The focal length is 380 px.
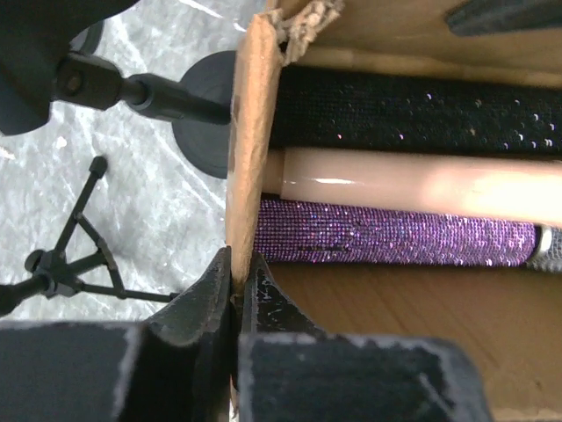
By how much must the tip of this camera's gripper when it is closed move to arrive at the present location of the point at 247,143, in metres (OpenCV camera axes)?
(0.005, -0.036, -0.047)

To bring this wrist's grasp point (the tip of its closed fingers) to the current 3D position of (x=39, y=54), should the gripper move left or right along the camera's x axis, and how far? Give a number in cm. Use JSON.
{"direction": "left", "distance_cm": 5.8}

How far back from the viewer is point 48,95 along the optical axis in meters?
0.113

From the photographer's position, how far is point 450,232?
23.1cm

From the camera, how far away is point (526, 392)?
16.8 cm

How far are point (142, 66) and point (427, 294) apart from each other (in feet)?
1.013

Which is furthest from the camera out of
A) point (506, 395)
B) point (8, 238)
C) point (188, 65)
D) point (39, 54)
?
point (8, 238)

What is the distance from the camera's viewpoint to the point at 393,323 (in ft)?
0.648

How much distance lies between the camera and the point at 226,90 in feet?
1.053

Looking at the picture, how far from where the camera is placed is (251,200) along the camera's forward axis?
106 mm

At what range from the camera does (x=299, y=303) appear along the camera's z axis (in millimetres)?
199

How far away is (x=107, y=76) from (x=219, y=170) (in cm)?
18.6

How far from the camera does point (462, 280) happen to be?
9.50 inches

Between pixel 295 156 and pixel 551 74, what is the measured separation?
145 millimetres

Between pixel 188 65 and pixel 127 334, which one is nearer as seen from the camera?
pixel 127 334

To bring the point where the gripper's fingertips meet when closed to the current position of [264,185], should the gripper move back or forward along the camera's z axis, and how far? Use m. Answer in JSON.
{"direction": "forward", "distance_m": 0.060}

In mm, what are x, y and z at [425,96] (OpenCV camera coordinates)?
(75, -60, 201)

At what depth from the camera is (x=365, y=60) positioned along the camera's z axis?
0.195 m

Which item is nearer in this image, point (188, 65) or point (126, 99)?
point (126, 99)

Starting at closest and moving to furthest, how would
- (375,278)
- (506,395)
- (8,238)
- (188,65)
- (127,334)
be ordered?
(127,334) < (506,395) < (375,278) < (188,65) < (8,238)

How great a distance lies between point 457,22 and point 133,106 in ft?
0.494

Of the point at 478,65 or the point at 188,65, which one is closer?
the point at 478,65

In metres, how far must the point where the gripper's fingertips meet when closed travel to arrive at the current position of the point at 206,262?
0.228

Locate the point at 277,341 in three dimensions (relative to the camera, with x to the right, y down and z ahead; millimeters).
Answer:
(0, 11, 33)

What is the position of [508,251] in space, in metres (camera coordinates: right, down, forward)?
(0.141, 0.025, 0.241)

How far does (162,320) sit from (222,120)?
0.250 m

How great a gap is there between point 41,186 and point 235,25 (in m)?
0.265
